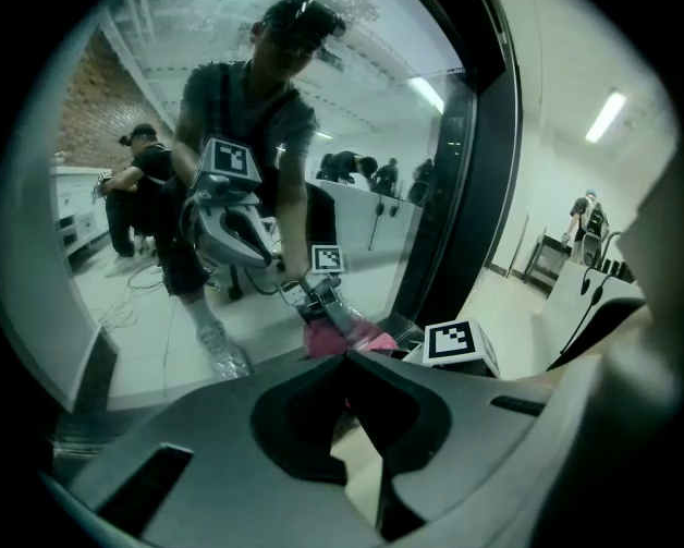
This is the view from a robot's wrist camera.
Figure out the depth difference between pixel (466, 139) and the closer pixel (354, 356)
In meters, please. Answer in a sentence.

The front-to-back separation from pixel (354, 356) back to pixel (466, 139) is 0.162 m.

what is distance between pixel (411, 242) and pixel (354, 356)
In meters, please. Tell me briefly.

Straight-line distance, pixel (411, 242) to pixel (354, 356): 0.406 m.

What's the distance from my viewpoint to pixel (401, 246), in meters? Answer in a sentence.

The z-distance from the camera to pixel (401, 246) is 1.635 m.

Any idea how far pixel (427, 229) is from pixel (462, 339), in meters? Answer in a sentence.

The estimated distance from pixel (462, 339) to pixel (427, 229) is 0.312 m.

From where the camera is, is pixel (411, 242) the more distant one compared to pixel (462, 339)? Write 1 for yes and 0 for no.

1

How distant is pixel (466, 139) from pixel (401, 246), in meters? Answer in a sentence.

The vector from pixel (401, 246) to pixel (466, 139) has a length of 1.418 m.

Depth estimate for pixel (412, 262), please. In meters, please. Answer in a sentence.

From the lens, pixel (412, 262) is about 0.437 m away.

